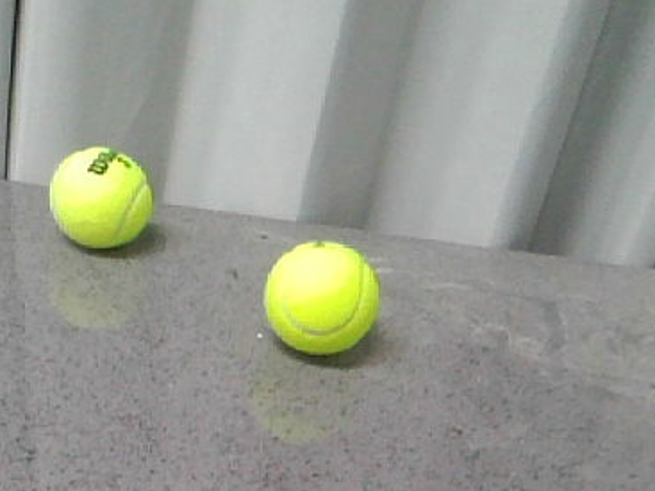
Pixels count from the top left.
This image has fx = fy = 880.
Query: Does the Wilson tennis ball at x=100, y=190 surpass 150 millimetres in width? Reply YES or NO.
Result: NO
Query: what depth is the Wilson tennis ball at x=100, y=190 at
Measure in millimetres. No need to be exact. Write numbers in words.
Result: Five hundred seventy millimetres
